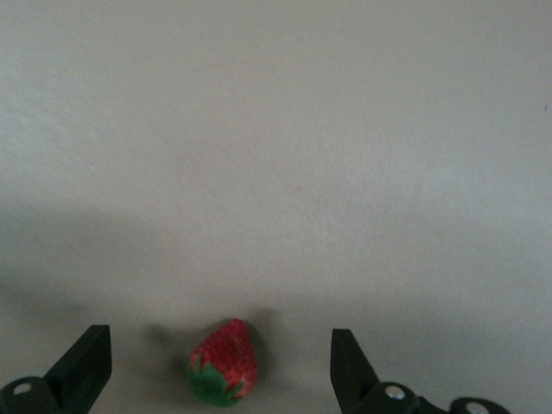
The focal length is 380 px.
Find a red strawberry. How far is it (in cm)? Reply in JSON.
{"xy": [221, 370], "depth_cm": 16.3}
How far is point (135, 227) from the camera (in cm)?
17.9
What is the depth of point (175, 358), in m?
0.18
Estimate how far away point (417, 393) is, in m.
0.20
